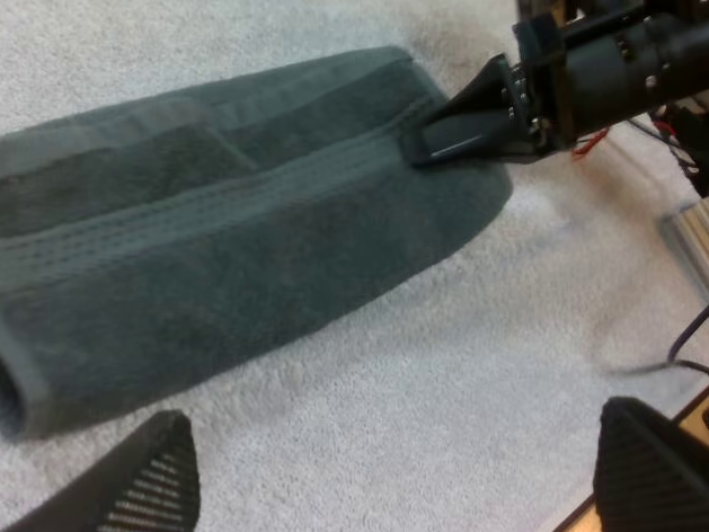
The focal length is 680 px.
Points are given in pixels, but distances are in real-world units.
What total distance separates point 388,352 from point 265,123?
0.472 feet

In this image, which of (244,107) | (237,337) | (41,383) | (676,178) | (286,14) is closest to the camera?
(41,383)

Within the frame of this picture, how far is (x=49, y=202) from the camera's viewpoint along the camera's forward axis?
312 millimetres

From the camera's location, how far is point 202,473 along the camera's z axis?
0.295 metres

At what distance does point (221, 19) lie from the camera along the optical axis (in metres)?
0.414

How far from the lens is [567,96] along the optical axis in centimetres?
34.8

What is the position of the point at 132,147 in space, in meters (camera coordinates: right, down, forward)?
(-0.110, -0.059, 0.345)

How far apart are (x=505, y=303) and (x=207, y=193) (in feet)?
0.649

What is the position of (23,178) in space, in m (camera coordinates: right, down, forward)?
(-0.147, -0.039, 0.312)

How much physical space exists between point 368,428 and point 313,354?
46 mm

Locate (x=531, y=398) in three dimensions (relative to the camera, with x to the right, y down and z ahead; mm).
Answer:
(106, 79, 409)

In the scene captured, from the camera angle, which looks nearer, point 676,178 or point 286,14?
point 286,14

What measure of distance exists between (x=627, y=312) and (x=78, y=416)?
373 mm

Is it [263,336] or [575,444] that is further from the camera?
[575,444]

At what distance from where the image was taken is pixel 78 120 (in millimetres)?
339

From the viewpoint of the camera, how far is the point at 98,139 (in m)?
0.339

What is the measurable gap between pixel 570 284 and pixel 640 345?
0.069 metres

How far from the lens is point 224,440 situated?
1.005ft

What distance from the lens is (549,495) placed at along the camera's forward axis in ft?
1.263

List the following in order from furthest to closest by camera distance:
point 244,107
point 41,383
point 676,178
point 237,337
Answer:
1. point 676,178
2. point 244,107
3. point 237,337
4. point 41,383

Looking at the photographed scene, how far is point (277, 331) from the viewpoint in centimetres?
33.8

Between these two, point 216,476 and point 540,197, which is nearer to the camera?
point 216,476

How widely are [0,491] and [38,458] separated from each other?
0.057 feet
